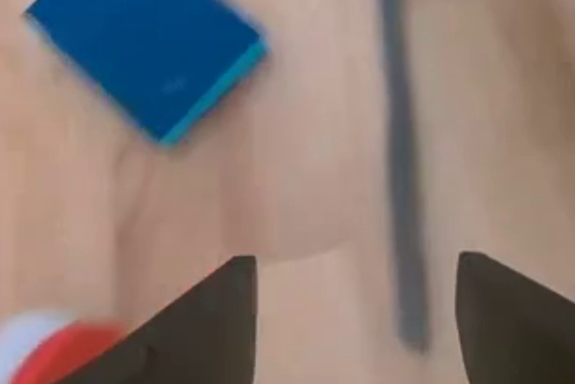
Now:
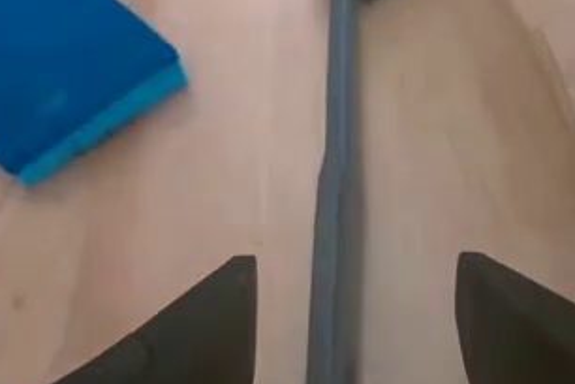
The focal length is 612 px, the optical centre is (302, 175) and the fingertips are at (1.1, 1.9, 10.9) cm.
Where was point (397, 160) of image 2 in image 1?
[439, 100]
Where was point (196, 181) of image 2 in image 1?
[292, 130]
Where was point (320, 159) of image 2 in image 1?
[382, 104]
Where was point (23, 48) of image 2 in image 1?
[138, 35]
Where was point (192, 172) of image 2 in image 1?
[287, 122]
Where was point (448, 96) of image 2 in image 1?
[473, 38]
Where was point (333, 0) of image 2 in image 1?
out of view
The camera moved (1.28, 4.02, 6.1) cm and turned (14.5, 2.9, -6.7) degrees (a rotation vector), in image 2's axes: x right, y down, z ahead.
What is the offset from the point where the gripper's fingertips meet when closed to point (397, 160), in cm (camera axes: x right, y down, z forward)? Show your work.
Same point in image 1: (439, 100)
Lens distortion: small
With the camera's turn undone = (439, 100) rotated by (-14.5, -2.9, 6.7) degrees = (406, 270)
Parallax in y = 270 - 160 = 110 px
Pixels from centre = 270 - 175 = 95 px
Depth = (focal length × move down - pixels from centre × move ahead) / parallax = (612 × 4.02 - 95 × 6.1) / 110 = (2460.24 - 579.5) / 110 = 1880.74 / 110 = 17.1 cm
Right of the camera = (x - centre x) × depth / focal length = (397 - 302) × 17.1 / 612 = 2.7 cm
Down from the camera = (y - centre y) × depth / focal length = (160 - 175) × 17.1 / 612 = -0.4 cm
Offset = (right, down, depth) - fingertips = (2.7, -0.4, 17.1) - (1.1, 1.9, 10.9) = (1.6, -2.3, 6.2) cm
Between the fingers? no
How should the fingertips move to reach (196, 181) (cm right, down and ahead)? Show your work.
Same point in image 1: (292, 130)
Lens distortion: small
With the camera's turn undone = (292, 130) rotated by (-14.5, -2.9, 6.7) degrees = (257, 283)
Parallax in y = 283 - 181 = 102 px
Pixels from centre = 283 - 175 = 108 px
Depth = (focal length × move down - pixels from centre × move ahead) / parallax = (612 × 4.02 - 108 × 6.1) / 102 = (2460.24 - 658.8) / 102 = 1801.44 / 102 = 17.7 cm
Right of the camera = (x - centre x) × depth / focal length = (196 - 302) × 17.7 / 612 = -3.1 cm
Down from the camera = (y - centre y) × depth / focal length = (181 - 175) × 17.7 / 612 = 0.2 cm
Offset = (right, down, depth) - fingertips = (-3.1, 0.2, 17.7) - (1.1, 1.9, 10.9) = (-4.2, -1.7, 6.8) cm
Between the fingers? no
